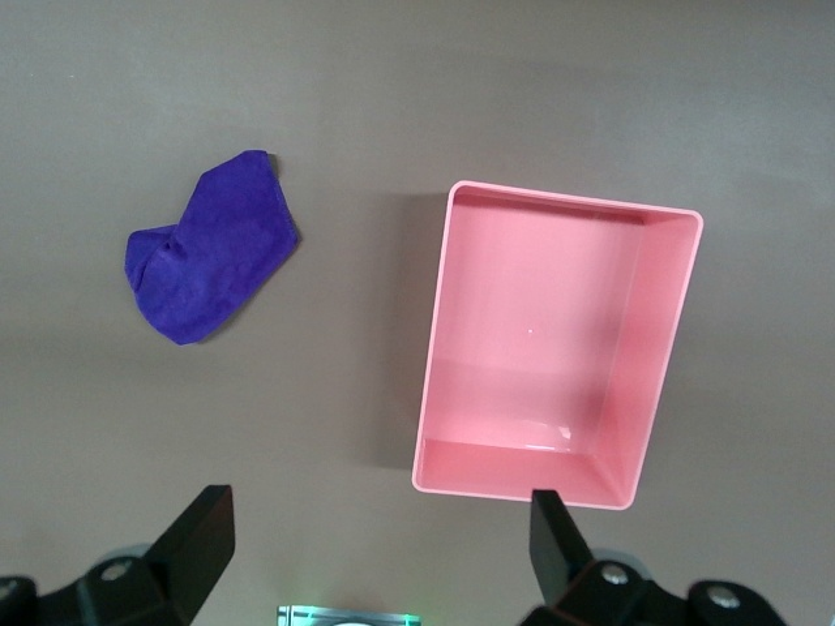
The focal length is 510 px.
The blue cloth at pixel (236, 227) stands 39 millimeters high.
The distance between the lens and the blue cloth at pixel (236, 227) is 545 millimeters.
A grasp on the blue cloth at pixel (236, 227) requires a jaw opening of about 109 millimeters.
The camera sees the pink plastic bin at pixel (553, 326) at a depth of 592 millimeters.
